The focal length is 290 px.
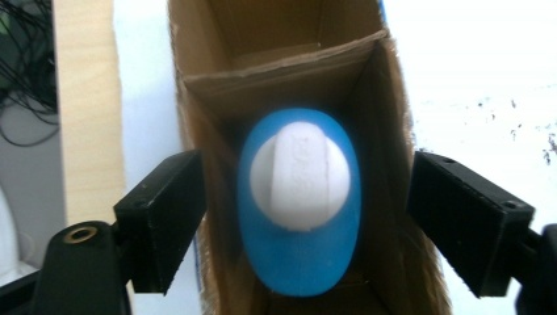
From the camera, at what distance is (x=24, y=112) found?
3.558 feet

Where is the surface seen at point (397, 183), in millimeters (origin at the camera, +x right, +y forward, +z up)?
(57, 137, -12)

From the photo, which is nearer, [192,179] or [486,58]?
[192,179]

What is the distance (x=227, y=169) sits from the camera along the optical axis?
0.586 feet

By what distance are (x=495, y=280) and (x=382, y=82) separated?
9.3cm

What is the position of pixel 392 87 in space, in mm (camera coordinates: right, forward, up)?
(50, 126, 31)

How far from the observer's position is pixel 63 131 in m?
0.333

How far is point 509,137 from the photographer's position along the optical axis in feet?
0.907

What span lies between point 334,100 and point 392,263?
10.5 centimetres

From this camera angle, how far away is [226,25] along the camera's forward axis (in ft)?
0.814

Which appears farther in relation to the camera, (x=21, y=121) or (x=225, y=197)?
(x=21, y=121)

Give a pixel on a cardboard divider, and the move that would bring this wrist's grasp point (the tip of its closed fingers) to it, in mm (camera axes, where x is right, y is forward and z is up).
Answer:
(276,79), offset (-11, 29, 47)

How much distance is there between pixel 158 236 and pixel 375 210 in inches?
5.44

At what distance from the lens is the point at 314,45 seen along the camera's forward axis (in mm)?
300

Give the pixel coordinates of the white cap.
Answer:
[300,175]

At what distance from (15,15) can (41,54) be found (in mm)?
181

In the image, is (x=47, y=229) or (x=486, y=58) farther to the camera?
(x=47, y=229)

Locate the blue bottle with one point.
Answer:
(298,202)

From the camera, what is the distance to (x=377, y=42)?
12.9cm

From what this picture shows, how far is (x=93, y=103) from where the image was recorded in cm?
33.2
